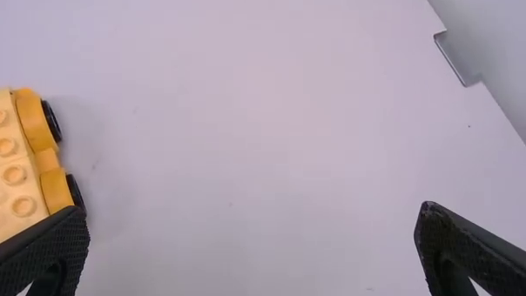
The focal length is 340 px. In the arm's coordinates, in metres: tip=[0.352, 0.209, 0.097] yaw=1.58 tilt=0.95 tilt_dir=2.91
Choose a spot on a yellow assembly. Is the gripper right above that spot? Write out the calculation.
Yellow assembly: at (3, 167)
Going straight down, the gripper lands at: (183, 246)
Offset right in the image ~ -0.096 m
Offset up in the image ~ 0.033 m
Image right, in the arm's axes = (cos(yaw), sin(yaw)) = (cos(1.58), sin(1.58)) = (-0.009, 1.000)
Image up, in the arm's axes = (-sin(yaw), cos(yaw)) = (-1.000, -0.009)
Move = offset right * image right + offset up * image up = -0.096 * (-0.009, 1.000) + 0.033 * (-1.000, -0.009) = (-0.032, -0.096) m
New position = tip + move = (0.352, 0.209) + (-0.032, -0.096) = (0.320, 0.113) m
Distance to move = sqrt((-0.032)**2 + (-0.096)**2) = 0.101 m
Lined up (within 0.02 m)? 0.101 >= 0.02, so no
